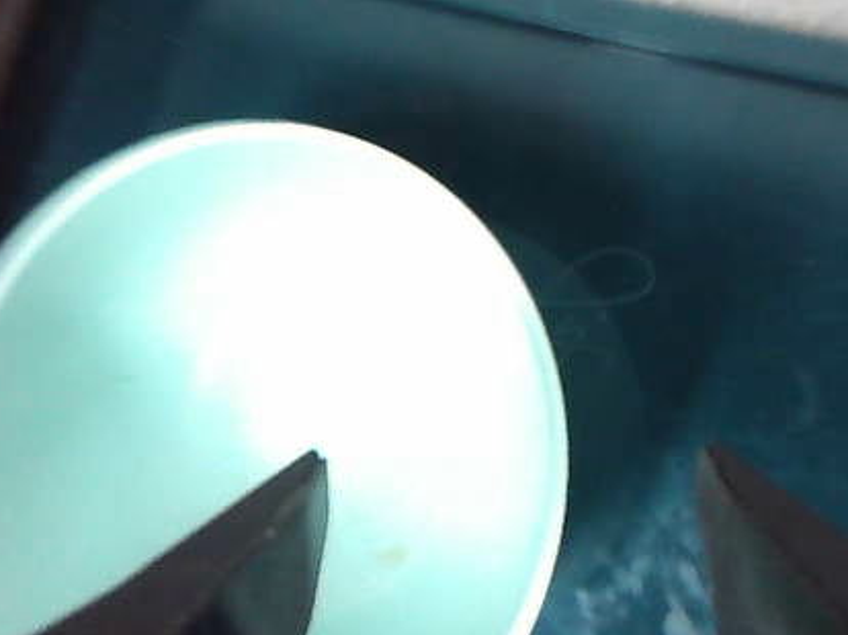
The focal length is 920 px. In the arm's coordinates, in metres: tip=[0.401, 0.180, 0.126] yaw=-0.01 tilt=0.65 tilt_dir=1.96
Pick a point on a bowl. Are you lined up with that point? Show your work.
Bowl: at (226, 445)
Where the gripper would land if lowered straight down: (571, 476)
Gap right in the picture ≈ -0.089 m
Gap up in the picture ≈ 0.005 m
Picture right, in the arm's axes = (cos(yaw), sin(yaw)) = (cos(-0.01), sin(-0.01)) = (1.000, -0.010)
Picture up, in the arm's axes = (-sin(yaw), cos(yaw)) = (0.010, 1.000)
Move = gap right × picture right + gap up × picture up = -0.089 × (1.000, -0.010) + 0.005 × (0.010, 1.000) = (-0.089, 0.006) m
Goal = tip + move = (0.401, 0.180) + (-0.089, 0.006) = (0.312, 0.186) m
Distance to move = √((-0.089)² + 0.006²) = 0.089 m
Lined up (within 0.02 m)? 0.089 ≥ 0.02, so no
